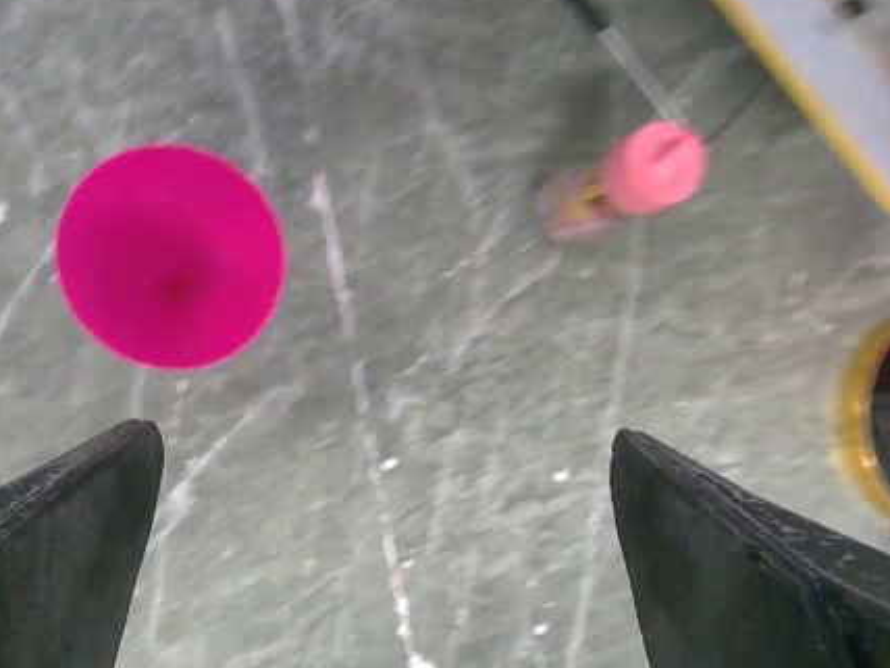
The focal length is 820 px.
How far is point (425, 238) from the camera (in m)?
0.497
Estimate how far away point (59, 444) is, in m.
0.436
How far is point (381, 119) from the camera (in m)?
0.494
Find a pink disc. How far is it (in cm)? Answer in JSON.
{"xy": [653, 169], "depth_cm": 39.3}
